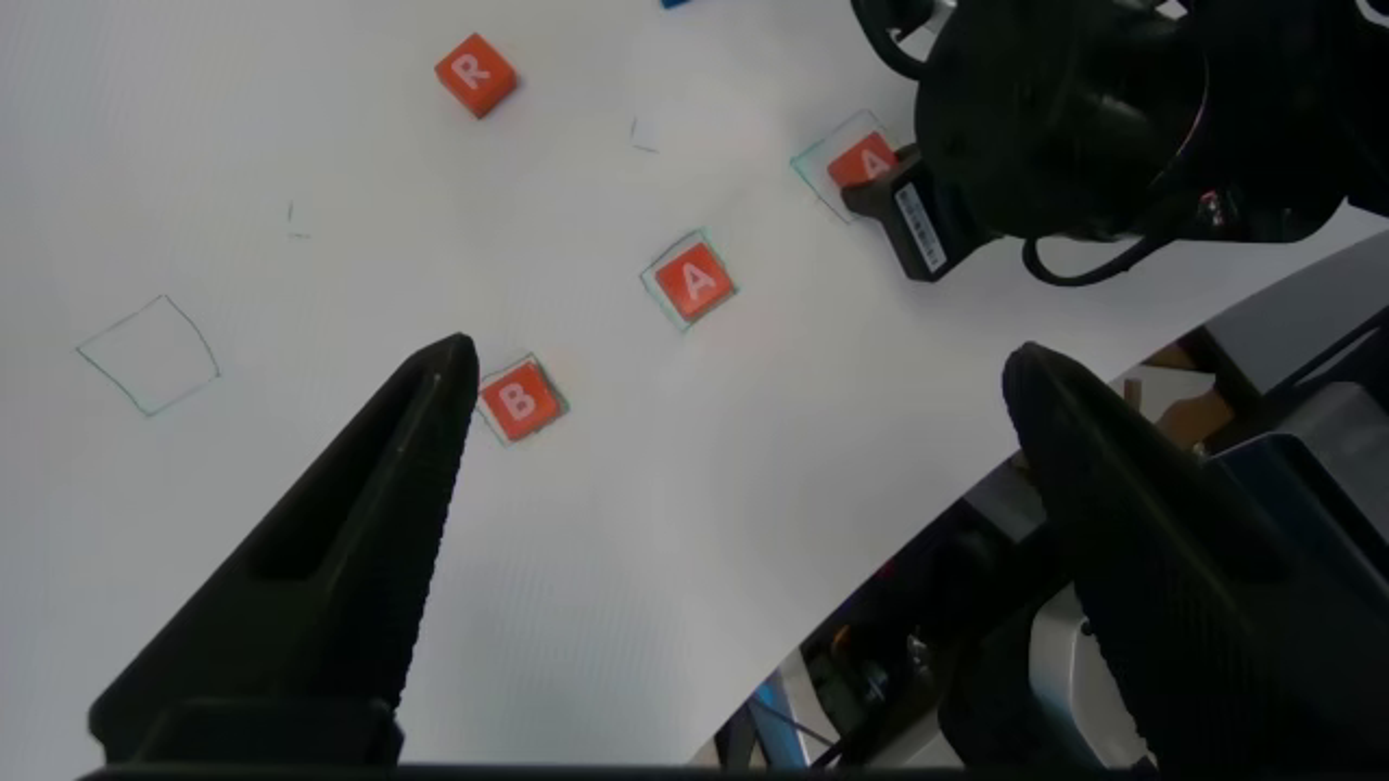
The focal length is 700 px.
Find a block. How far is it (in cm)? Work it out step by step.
Pixel: (474, 72)
Endpoints: (456, 96), (498, 55)
Size in the image = √((498 - 456)² + (96 - 55)²) = 59 px
True size ≈ 3.0 cm
Distance from the camera = focal length × true size / size in the image = 700 × 3.0 / 59 = 35.6 cm
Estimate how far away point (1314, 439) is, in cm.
38.4
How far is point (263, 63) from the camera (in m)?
0.365
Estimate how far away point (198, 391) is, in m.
0.350
